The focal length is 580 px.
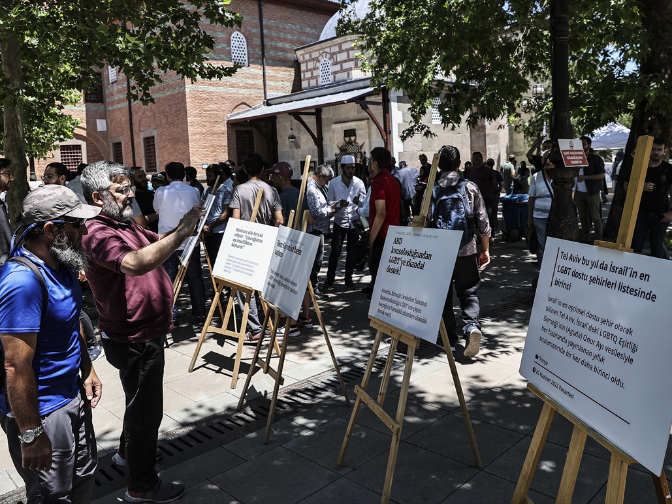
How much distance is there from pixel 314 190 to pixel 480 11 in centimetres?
366

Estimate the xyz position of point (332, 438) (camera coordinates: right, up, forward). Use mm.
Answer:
(-30, -1354, 4181)

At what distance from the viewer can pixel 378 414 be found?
134 inches

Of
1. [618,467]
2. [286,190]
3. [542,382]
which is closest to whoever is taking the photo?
[618,467]

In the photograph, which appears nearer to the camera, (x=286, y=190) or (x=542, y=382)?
(x=542, y=382)

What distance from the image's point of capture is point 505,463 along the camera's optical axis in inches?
146

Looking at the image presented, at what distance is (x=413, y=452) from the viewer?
154 inches

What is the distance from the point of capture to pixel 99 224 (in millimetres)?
3178

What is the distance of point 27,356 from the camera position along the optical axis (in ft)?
7.49

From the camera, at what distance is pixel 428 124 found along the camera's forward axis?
23393mm

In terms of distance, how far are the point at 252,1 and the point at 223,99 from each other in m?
6.01

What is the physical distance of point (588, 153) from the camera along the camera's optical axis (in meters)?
10.5

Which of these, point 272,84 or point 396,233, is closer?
point 396,233

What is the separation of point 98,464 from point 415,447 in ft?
7.25

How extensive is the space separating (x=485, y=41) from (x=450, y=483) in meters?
7.89

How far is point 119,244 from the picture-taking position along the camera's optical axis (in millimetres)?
3040

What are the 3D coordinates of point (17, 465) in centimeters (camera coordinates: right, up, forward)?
(-140, -94, 249)

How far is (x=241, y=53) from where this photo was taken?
2881cm

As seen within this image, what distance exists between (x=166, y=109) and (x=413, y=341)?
26136 millimetres

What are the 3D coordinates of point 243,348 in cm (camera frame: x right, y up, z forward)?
(-106, -111, 659)

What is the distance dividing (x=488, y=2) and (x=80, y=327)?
791 cm

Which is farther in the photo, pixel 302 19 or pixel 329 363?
pixel 302 19

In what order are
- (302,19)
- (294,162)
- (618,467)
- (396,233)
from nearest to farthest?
1. (618,467)
2. (396,233)
3. (294,162)
4. (302,19)
